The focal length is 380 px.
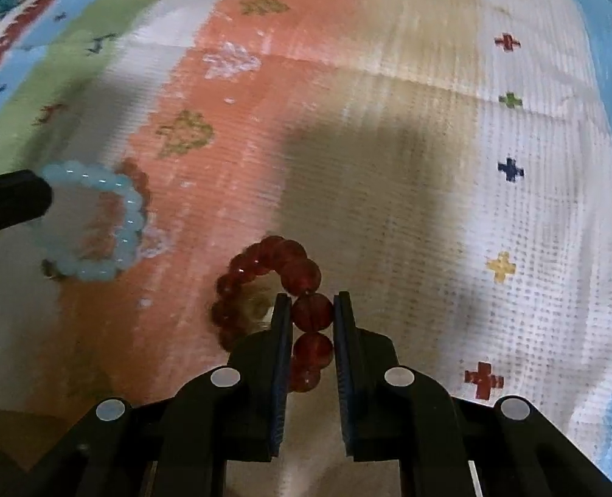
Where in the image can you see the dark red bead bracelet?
(289,281)

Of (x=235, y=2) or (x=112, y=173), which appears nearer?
(x=112, y=173)

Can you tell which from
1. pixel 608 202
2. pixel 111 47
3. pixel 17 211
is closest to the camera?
pixel 17 211

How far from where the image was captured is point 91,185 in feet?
0.688

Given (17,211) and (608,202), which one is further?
(608,202)

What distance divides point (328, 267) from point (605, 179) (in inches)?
7.14

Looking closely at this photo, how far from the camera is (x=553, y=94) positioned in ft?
0.657

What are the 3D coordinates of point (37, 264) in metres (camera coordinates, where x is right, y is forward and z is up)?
(-0.171, 0.194, -0.014)

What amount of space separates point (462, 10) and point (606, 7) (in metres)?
0.201

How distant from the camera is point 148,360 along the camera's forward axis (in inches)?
6.76

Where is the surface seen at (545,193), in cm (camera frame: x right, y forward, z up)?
(13.6, 17.9, 2.9)

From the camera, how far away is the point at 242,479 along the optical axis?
0.150 meters

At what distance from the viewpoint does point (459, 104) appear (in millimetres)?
205

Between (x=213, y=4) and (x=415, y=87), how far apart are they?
190 mm

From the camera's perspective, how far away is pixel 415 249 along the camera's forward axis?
17.9 centimetres

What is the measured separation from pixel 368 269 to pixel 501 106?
0.138m

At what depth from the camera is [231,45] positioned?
0.241 metres

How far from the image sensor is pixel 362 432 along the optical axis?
71mm
